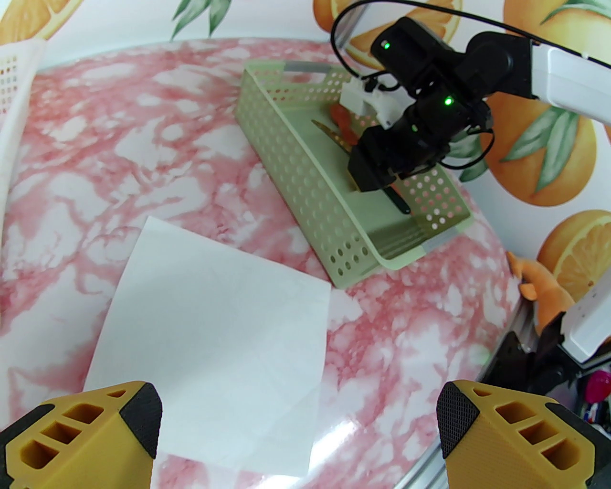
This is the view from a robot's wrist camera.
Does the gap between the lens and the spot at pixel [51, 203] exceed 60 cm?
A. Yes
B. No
B
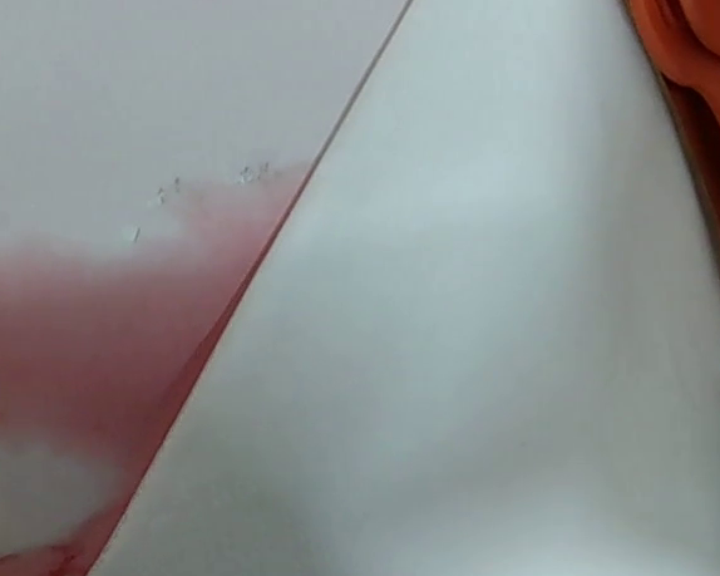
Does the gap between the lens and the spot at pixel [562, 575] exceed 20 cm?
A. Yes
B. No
B
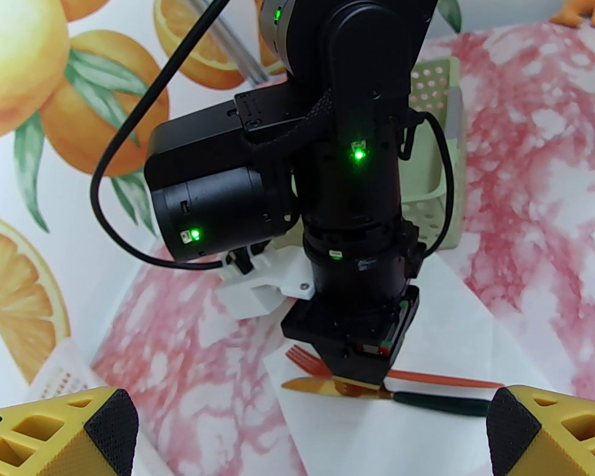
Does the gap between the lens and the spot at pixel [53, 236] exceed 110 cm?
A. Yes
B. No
B
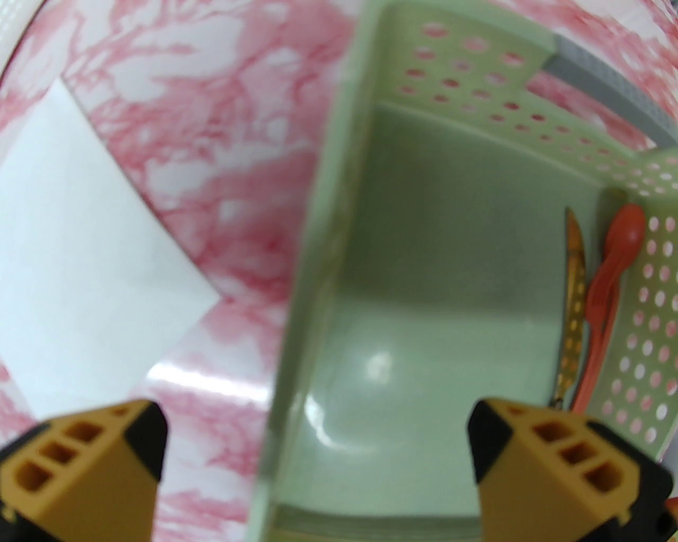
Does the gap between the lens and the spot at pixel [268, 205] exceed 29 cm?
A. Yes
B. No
B
